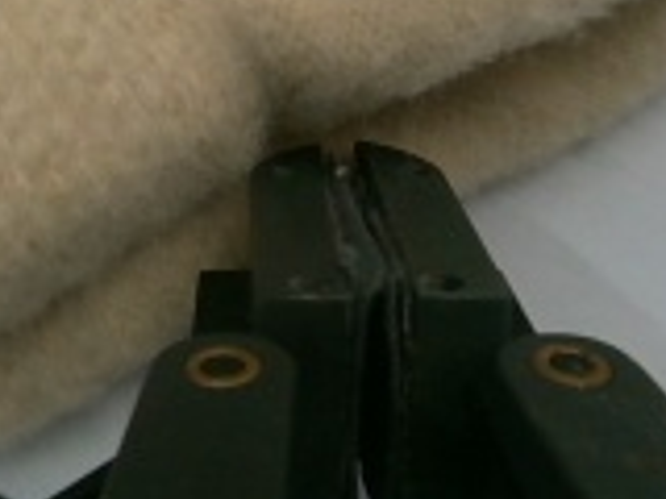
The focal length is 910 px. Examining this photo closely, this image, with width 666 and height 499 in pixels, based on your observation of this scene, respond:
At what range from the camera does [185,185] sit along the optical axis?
8.8cm

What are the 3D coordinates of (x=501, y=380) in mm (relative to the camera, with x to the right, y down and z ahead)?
(12, 10, 70)

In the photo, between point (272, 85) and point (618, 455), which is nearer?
point (618, 455)

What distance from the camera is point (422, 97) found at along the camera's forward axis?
0.109 meters

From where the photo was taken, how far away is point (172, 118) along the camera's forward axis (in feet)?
0.275

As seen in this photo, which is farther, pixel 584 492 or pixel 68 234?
pixel 68 234

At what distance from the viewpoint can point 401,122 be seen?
10.7cm

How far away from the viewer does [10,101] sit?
0.081m

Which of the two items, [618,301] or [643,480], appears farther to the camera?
[618,301]

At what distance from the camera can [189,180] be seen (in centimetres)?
8.8

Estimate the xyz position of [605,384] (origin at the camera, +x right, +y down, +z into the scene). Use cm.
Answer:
(2.0, 1.0, 6.9)

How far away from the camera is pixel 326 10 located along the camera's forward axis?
8.9cm

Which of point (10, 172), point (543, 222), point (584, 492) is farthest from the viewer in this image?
point (543, 222)

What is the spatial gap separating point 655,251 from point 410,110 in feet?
0.130

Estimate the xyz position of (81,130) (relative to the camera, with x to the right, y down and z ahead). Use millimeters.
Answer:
(-23, -11, 82)

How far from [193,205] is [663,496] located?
0.052 metres

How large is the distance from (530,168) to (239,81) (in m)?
0.040

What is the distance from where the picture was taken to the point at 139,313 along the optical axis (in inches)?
3.77

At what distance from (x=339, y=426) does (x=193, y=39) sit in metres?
0.038

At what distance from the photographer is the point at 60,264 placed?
0.085 meters

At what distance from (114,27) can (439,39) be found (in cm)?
3.3

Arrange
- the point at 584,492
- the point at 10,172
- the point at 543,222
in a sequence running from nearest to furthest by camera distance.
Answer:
the point at 584,492 < the point at 10,172 < the point at 543,222
